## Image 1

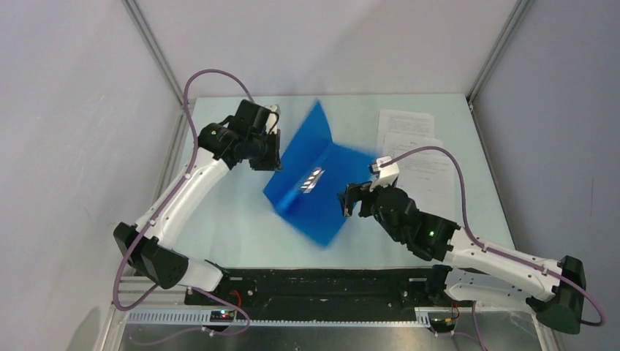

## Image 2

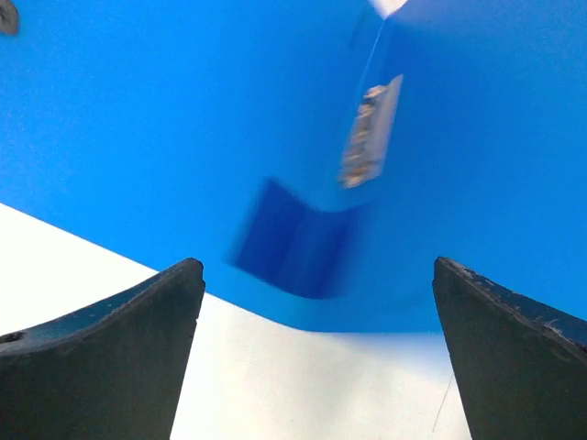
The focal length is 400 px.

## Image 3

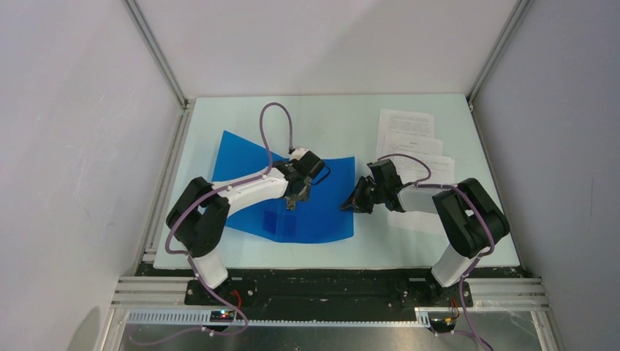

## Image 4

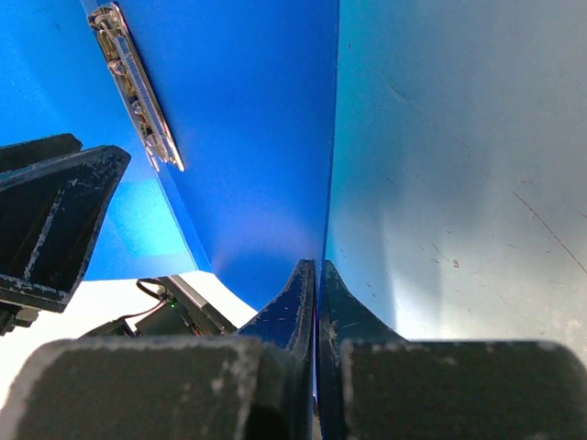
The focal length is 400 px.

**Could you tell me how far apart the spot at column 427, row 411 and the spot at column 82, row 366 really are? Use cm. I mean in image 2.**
Around 28.3 cm

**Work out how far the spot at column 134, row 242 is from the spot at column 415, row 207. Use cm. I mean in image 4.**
Around 25.3 cm

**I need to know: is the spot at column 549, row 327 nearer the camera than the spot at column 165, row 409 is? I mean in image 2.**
Yes

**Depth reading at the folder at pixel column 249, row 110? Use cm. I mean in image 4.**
Around 16.1 cm

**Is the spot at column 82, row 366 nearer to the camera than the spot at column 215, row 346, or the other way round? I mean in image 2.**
The spot at column 82, row 366

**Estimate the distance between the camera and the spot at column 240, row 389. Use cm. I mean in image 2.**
Around 33.4 cm

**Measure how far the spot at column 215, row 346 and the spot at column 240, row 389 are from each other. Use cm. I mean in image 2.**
Around 4.4 cm

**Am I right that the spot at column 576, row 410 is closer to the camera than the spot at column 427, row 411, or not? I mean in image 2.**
Yes

